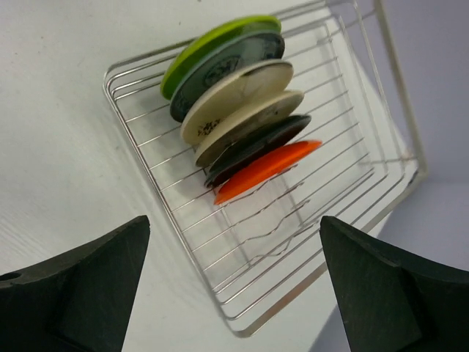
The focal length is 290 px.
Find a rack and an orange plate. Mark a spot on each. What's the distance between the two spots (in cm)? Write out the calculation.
Rack: pixel (352, 183), depth ≈ 55.2 cm
Orange plate: pixel (267, 170), depth ≈ 28.7 cm
Offset across the image ≈ 19.0 cm
Depth offset = 55.2 - 28.7 = 26.5 cm
Straight-line distance = sqrt(offset across the image^2 + depth offset^2) = sqrt(19.0^2 + 26.5^2) = 32.6 cm
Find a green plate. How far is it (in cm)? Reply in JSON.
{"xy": [220, 40], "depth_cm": 25.6}
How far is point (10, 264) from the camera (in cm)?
29.8
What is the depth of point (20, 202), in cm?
30.1
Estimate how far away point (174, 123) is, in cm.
37.9
